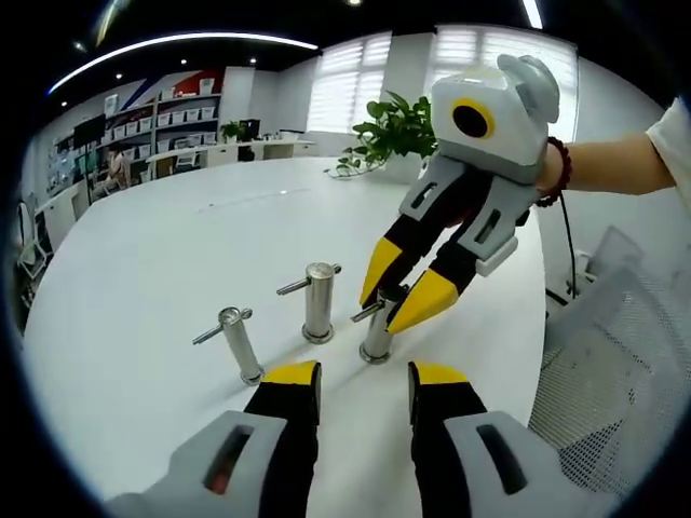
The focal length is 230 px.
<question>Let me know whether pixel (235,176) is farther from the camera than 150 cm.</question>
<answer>no</answer>
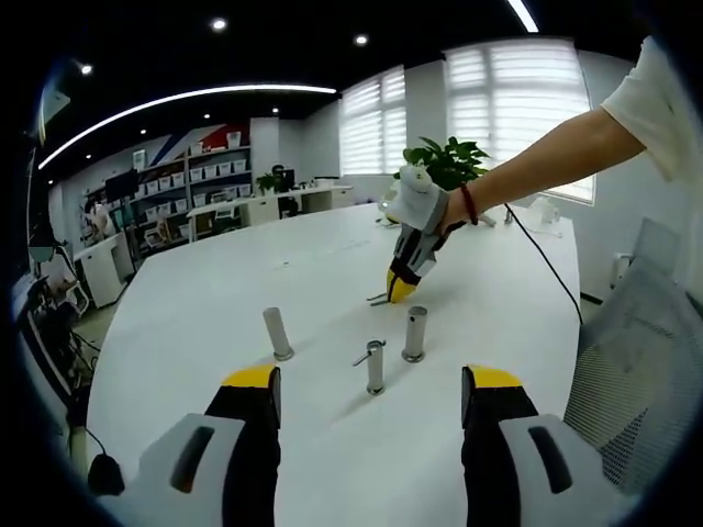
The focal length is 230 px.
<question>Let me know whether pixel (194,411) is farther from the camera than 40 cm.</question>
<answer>no</answer>
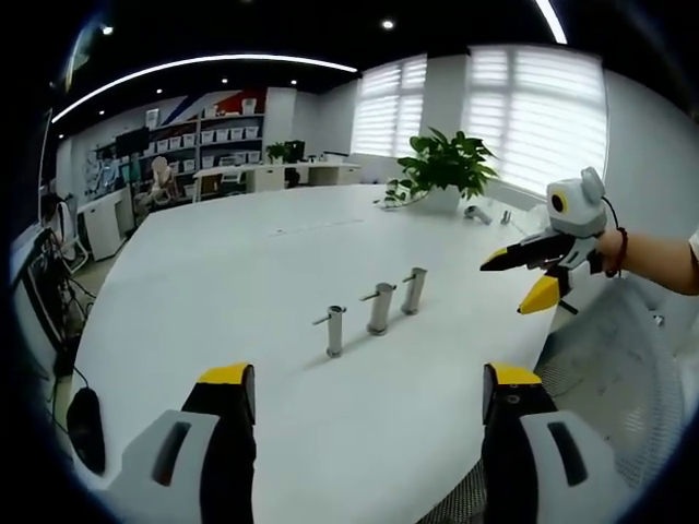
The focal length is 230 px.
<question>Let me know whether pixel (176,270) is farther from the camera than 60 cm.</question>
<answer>no</answer>
